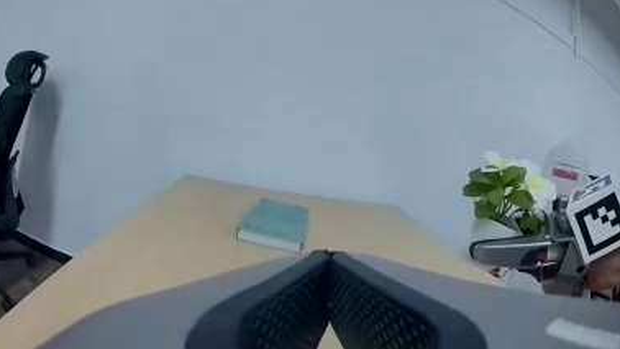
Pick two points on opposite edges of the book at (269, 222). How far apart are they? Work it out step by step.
Real span: about 17.2 cm
Opposite edges: (243, 217), (306, 231)
Span in the image = sqrt((306 - 243)^2 + (231 - 217)^2) = 65 px
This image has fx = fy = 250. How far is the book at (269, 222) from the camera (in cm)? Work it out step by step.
Depth = focal length * real span / span in the image = 250 * 17.2 / 65 = 66.2 cm
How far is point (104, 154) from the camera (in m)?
0.939
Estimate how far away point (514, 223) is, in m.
0.258
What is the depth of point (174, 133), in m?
0.999
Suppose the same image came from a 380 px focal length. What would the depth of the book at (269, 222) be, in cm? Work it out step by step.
Depth = focal length * real span / span in the image = 380 * 17.2 / 65 = 100.6 cm
